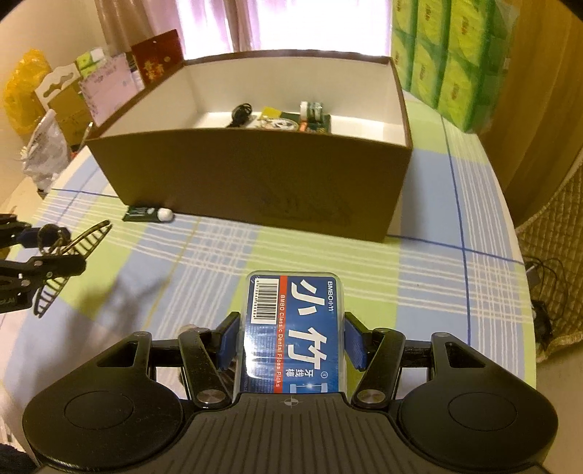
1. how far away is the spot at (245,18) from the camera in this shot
37.8in, roughly.
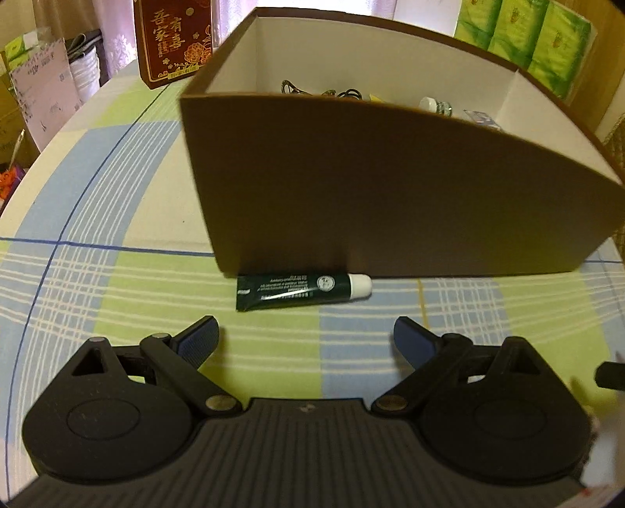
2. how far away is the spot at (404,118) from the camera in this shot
3.7in, roughly.
